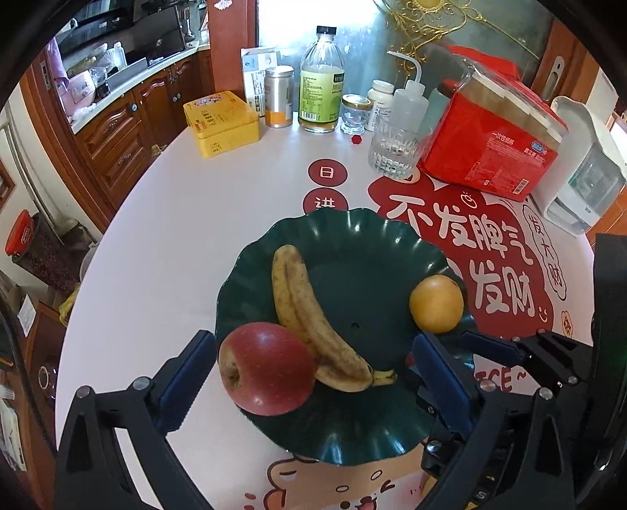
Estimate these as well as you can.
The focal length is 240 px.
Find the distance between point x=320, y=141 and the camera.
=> Approximately 368 millimeters.
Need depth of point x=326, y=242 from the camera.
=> Approximately 240 millimeters.
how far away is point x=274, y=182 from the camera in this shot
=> Approximately 306 millimeters.
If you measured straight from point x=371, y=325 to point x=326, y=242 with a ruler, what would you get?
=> Approximately 92 millimeters.
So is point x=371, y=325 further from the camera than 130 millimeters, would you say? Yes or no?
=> Yes.
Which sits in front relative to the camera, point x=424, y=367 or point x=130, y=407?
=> Point x=130, y=407.
